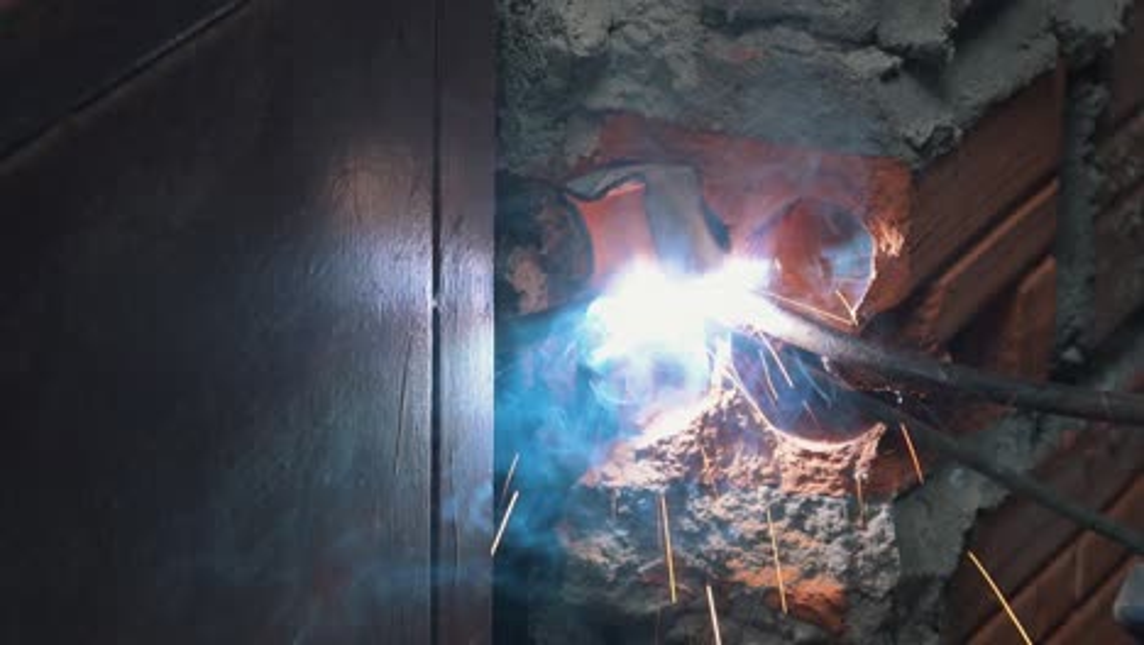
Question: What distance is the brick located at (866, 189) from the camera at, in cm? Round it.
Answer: 65 cm

